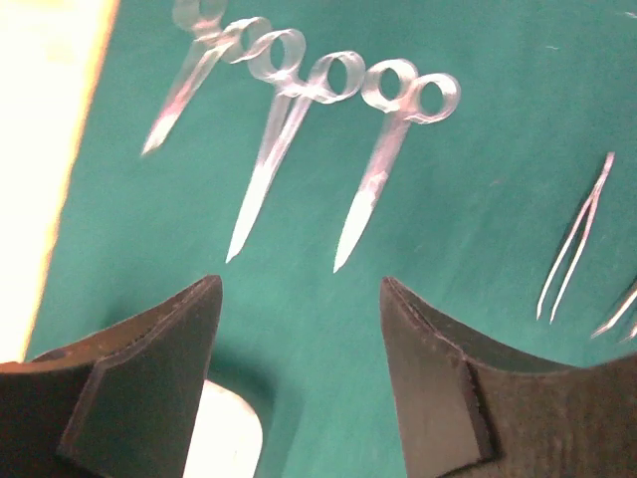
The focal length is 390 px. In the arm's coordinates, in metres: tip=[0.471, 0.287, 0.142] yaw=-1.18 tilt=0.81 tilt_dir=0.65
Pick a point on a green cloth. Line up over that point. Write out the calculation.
Green cloth: at (490, 183)
Where the gripper would land: (350, 250)
Gap right in the picture ≈ 0.086 m
Gap up in the picture ≈ 0.044 m
Picture right, in the arm's axes = (cos(yaw), sin(yaw)) = (cos(-1.18), sin(-1.18)) = (0.381, -0.925)
Picture up, in the arm's axes = (-sin(yaw), cos(yaw)) = (0.925, 0.381)
Move = gap right × picture right + gap up × picture up = 0.086 × (0.381, -0.925) + 0.044 × (0.925, 0.381) = (0.073, -0.063) m
Goal = tip + move = (0.471, 0.287) + (0.073, -0.063) = (0.544, 0.224) m
Distance to move = √(0.073² + (-0.063)²) = 0.096 m
Lined up before moving (within 0.02 m)? 0.096 ≥ 0.02, so no
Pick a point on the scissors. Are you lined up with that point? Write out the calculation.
Scissors: at (403, 110)
Where the gripper would land: (350, 250)
Gap right in the picture ≈ 0.033 m
Gap up in the picture ≈ 0.091 m
Picture right, in the arm's axes = (cos(yaw), sin(yaw)) = (cos(-1.18), sin(-1.18)) = (0.381, -0.925)
Picture up, in the arm's axes = (-sin(yaw), cos(yaw)) = (0.925, 0.381)
Move = gap right × picture right + gap up × picture up = 0.033 × (0.381, -0.925) + 0.091 × (0.925, 0.381) = (0.097, 0.004) m
Goal = tip + move = (0.471, 0.287) + (0.097, 0.004) = (0.568, 0.291) m
Distance to move = √(0.097² + 0.004²) = 0.097 m
Lined up (within 0.02 m)? 0.097 ≥ 0.02, so no
